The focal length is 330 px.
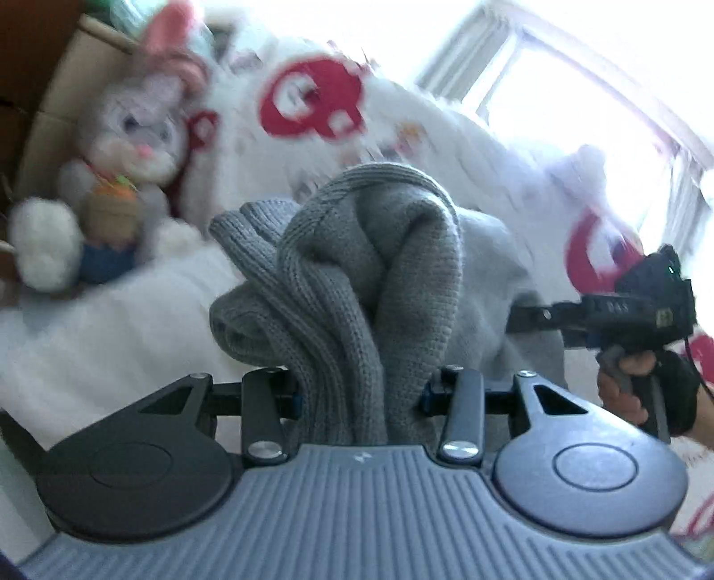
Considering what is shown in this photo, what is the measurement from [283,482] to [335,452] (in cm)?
1.4

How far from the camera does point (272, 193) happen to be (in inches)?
21.63

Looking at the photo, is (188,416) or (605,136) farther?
(605,136)

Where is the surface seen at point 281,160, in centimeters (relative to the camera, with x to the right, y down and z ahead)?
(-14.0, -21.2, 55.0)

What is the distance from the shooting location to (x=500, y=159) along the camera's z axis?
502mm

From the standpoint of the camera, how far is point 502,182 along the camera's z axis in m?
0.495

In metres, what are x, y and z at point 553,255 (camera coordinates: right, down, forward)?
(0.303, -0.040, 0.465)

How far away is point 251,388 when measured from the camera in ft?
0.290

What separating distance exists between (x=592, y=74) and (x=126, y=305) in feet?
8.147

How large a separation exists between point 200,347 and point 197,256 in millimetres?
165

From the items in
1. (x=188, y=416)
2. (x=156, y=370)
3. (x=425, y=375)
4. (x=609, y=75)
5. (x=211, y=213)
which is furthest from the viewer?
(x=609, y=75)

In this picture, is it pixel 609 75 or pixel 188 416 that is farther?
pixel 609 75

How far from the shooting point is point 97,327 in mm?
203

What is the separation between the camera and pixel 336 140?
0.538 meters

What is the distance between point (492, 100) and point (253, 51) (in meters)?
1.873

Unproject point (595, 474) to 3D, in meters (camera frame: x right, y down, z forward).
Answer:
(0.048, 0.040, 0.047)

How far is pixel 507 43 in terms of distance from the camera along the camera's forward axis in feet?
5.760

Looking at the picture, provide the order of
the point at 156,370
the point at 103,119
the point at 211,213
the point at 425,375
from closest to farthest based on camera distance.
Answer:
the point at 425,375 → the point at 156,370 → the point at 103,119 → the point at 211,213

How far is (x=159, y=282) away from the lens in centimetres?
27.1

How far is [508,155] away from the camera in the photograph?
50.1 centimetres

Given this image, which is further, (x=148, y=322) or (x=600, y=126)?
(x=600, y=126)

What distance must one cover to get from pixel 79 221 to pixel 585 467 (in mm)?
537

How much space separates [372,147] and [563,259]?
0.364 m
